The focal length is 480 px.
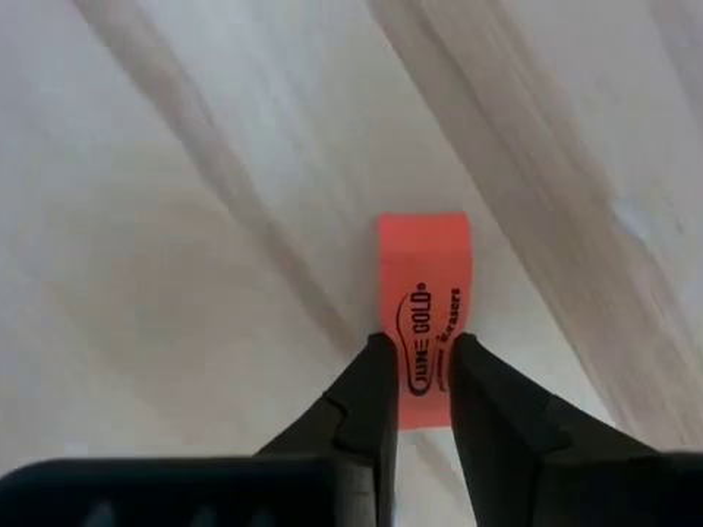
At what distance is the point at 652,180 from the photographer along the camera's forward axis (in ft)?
0.324

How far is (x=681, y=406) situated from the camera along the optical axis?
116 millimetres

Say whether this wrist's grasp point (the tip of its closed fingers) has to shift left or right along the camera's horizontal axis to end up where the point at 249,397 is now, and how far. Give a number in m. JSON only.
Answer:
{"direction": "left", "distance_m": 0.039}

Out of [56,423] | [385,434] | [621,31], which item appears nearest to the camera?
[385,434]

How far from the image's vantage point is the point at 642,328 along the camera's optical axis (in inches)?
4.30

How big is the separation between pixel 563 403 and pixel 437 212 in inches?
1.85

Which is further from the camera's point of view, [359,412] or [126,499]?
[359,412]

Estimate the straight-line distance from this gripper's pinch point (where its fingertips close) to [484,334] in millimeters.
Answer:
16

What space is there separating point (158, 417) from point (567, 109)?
116 mm

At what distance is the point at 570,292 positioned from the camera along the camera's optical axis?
0.107m

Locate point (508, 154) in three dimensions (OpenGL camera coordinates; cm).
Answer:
(3.3, 2.3, -9.7)

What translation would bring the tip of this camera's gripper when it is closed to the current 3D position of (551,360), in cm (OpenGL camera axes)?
(3.3, -0.3, -0.3)

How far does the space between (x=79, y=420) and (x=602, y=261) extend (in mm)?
129

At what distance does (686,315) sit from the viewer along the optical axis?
10.8 centimetres

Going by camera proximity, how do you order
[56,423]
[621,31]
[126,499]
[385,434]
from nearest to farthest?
[126,499], [385,434], [621,31], [56,423]

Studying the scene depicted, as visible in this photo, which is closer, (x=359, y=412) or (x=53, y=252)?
(x=359, y=412)

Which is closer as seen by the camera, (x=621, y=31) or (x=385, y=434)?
(x=385, y=434)

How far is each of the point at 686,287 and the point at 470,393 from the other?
0.064 meters

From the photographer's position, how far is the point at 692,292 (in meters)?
0.107

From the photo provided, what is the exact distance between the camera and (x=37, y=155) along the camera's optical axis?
0.098 metres

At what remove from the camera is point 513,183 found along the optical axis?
0.099 m

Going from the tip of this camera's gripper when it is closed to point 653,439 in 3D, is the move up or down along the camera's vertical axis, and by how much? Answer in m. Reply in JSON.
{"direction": "down", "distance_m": 0.026}

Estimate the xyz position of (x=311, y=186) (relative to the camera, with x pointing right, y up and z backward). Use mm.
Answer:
(-8, 16, -100)

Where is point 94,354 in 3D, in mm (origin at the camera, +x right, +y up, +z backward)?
(-59, -21, -111)

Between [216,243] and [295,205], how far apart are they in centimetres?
1.9

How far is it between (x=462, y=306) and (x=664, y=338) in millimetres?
53

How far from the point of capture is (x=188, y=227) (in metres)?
0.102
